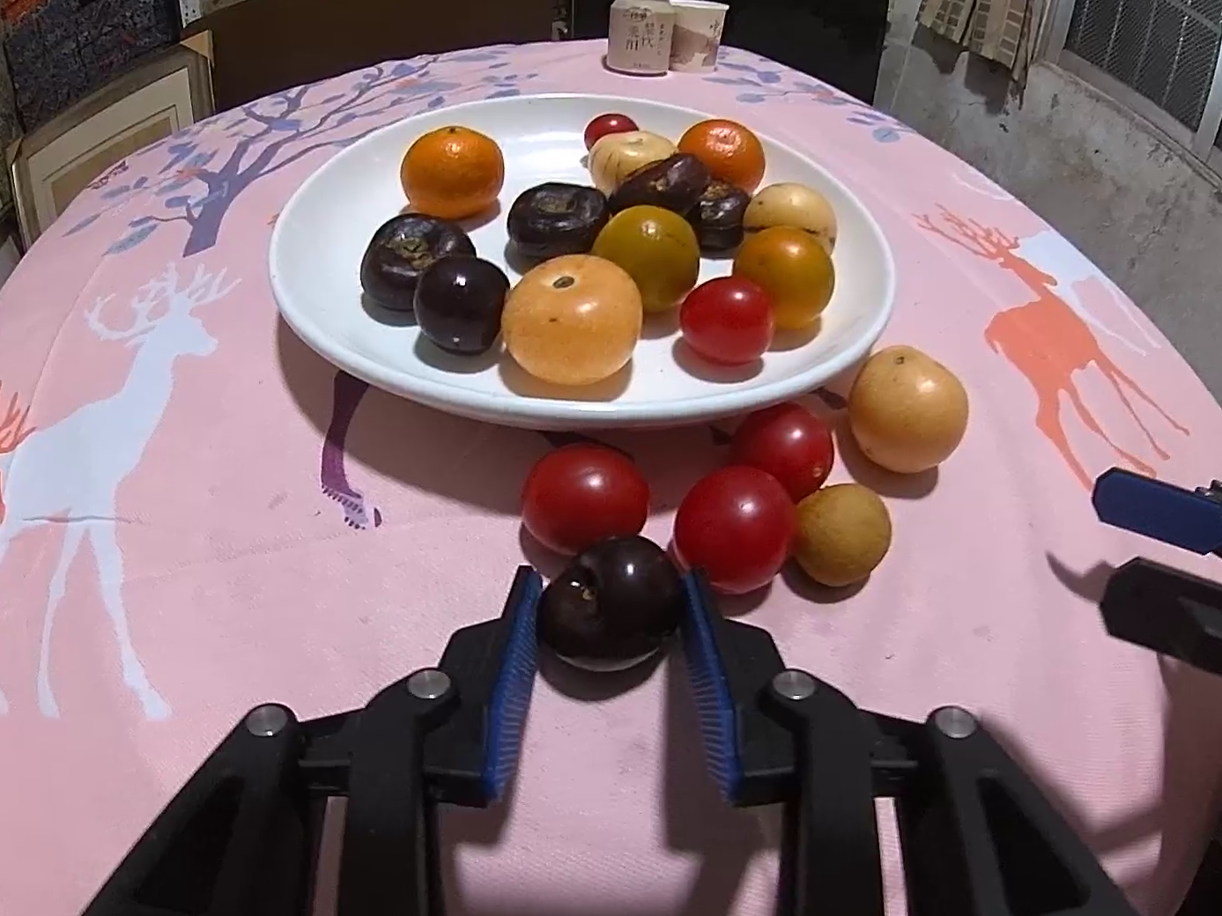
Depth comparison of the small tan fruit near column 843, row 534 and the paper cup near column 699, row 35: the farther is the paper cup.
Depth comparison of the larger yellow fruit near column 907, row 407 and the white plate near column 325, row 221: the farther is the white plate.
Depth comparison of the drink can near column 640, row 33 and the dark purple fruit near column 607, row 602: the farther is the drink can.
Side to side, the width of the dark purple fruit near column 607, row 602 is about 32 mm.
